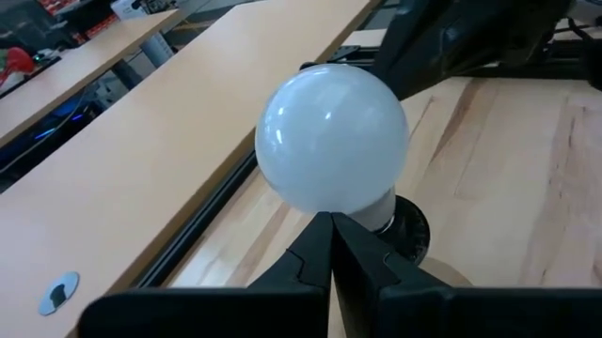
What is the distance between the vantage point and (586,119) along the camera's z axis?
1.310 ft

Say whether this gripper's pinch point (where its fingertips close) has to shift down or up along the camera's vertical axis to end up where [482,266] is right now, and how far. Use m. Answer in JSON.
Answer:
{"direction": "down", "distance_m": 0.084}

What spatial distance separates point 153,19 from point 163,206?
60.40 inches

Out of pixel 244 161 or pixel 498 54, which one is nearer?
pixel 498 54

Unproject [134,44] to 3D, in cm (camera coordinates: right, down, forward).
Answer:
(-83.6, -62.6, 148.7)

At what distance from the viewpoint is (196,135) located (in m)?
0.731

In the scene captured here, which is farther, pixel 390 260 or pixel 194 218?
pixel 194 218

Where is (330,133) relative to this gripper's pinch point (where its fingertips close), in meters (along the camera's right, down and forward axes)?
(0.000, -0.033, 0.003)

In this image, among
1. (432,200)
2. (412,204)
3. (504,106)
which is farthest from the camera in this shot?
(504,106)

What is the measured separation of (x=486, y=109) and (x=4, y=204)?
1.226 meters

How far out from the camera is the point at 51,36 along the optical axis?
248.6 centimetres

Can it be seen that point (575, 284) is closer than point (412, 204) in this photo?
No

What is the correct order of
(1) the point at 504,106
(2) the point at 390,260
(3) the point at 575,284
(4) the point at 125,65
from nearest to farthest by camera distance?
(2) the point at 390,260
(3) the point at 575,284
(1) the point at 504,106
(4) the point at 125,65

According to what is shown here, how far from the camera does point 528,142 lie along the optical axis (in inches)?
16.04

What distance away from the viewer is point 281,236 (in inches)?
17.70

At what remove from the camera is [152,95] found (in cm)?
103.1

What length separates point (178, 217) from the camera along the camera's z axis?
22.08 inches

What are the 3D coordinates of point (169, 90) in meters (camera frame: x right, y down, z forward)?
(-0.443, -0.268, 1.003)

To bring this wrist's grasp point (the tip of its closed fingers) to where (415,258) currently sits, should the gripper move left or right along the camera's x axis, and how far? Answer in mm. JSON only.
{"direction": "right", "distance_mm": 46}

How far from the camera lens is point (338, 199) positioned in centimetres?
11.9

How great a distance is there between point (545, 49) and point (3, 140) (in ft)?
5.758

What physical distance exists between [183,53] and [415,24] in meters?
1.286

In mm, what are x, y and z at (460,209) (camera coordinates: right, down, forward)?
(196, 48, 379)

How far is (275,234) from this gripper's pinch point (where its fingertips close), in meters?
0.359

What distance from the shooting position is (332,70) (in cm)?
12.2

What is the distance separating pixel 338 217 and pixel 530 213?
0.352 m

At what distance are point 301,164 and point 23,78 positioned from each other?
249.4 cm
